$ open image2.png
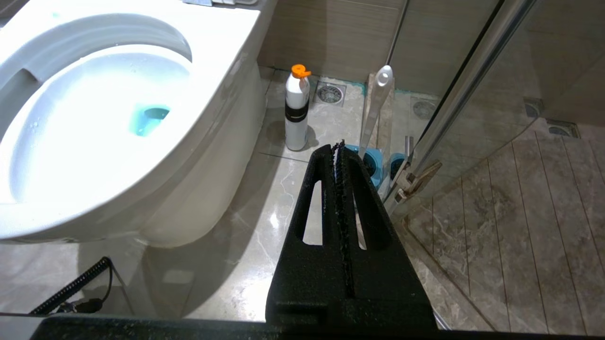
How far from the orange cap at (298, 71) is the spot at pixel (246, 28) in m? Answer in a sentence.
From the spot at pixel (246, 28) to the orange cap at (298, 71) it is 0.189 meters.
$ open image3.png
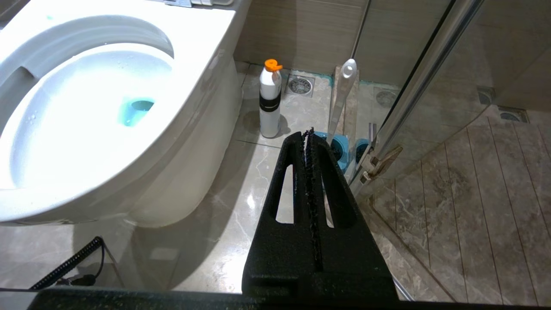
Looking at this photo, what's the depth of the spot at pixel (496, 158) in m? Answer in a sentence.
Relative to the camera, the spot at pixel (496, 158) sits at a depth of 0.882 meters.
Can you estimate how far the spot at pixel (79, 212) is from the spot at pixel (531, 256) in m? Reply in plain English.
Straight-line distance, the spot at pixel (531, 256) to the spot at pixel (79, 212): 0.996 meters.
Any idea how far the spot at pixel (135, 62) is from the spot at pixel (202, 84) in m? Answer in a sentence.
From the spot at pixel (135, 62) to the spot at pixel (202, 84) it is 0.226 meters.
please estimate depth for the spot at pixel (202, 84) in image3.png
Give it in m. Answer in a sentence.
Relative to the camera, the spot at pixel (202, 84) in image3.png sits at a depth of 0.483 meters.
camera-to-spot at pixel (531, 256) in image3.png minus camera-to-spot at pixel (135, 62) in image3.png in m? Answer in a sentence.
Taking the spot at pixel (135, 62) in image3.png as the reference, the spot at pixel (531, 256) in image3.png is farther away by 0.107 meters.
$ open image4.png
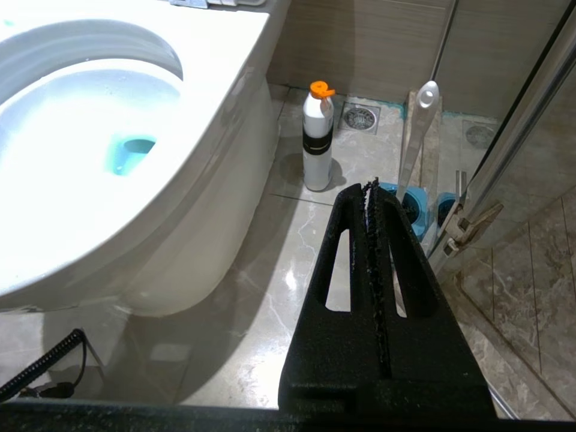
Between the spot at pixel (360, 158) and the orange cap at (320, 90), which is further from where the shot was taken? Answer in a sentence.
From the camera's viewpoint, the farther of the orange cap at (320, 90) and the spot at pixel (360, 158) is the spot at pixel (360, 158).
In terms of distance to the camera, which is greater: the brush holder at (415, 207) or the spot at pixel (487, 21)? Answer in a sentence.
For the brush holder at (415, 207) versus the spot at pixel (487, 21), the deeper object is the spot at pixel (487, 21).
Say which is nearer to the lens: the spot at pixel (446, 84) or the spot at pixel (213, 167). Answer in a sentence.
Comparing how far the spot at pixel (446, 84) and the spot at pixel (213, 167) are from the camera, the nearer is the spot at pixel (213, 167).
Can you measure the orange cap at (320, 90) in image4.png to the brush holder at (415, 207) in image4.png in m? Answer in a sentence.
The actual distance between the orange cap at (320, 90) in image4.png and the brush holder at (415, 207) in image4.png is close to 0.263 meters.
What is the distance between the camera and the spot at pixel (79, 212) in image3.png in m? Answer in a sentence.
The depth of the spot at pixel (79, 212) in image3.png is 0.375 meters.
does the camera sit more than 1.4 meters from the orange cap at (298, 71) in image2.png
No
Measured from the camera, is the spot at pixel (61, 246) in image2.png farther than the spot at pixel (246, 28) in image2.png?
Yes
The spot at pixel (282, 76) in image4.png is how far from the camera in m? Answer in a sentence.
The range from the camera to the spot at pixel (282, 76) in image4.png is 1.071 meters.
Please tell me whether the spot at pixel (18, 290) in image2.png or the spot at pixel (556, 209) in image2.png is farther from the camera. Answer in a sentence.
Given the spot at pixel (18, 290) in image2.png and the spot at pixel (556, 209) in image2.png, the farther one from the lens is the spot at pixel (556, 209) in image2.png.
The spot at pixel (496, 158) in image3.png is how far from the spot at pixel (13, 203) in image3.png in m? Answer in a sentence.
The segment joining the spot at pixel (13, 203) in image3.png and the spot at pixel (496, 158) in image3.png has a length of 1.161 meters.
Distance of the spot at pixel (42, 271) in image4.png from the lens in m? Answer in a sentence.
The camera is separated from the spot at pixel (42, 271) in image4.png by 0.359 meters.
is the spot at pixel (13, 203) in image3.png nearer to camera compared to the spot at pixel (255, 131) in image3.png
Yes
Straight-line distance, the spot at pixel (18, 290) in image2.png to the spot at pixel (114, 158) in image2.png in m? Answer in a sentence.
Taking depth into account, the spot at pixel (18, 290) in image2.png and the spot at pixel (114, 158) in image2.png are 0.432 meters apart.
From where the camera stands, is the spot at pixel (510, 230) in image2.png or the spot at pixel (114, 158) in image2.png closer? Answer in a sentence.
The nearer to the camera, of the spot at pixel (510, 230) in image2.png and the spot at pixel (114, 158) in image2.png, is the spot at pixel (114, 158) in image2.png.
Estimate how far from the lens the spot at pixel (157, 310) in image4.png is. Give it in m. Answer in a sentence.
By my estimate, the spot at pixel (157, 310) in image4.png is 0.740 meters from the camera.
